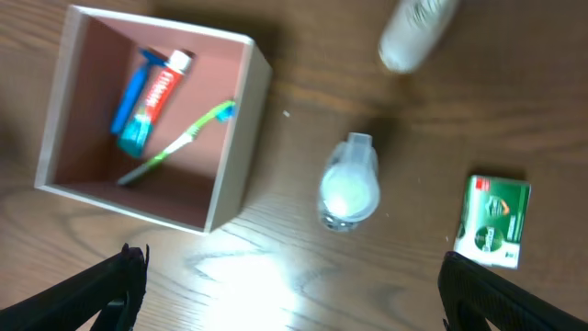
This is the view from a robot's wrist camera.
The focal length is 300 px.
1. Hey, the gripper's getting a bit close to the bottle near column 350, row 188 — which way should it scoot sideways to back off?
left
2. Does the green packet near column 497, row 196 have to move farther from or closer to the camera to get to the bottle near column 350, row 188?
closer
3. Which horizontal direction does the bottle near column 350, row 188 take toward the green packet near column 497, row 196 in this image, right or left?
right
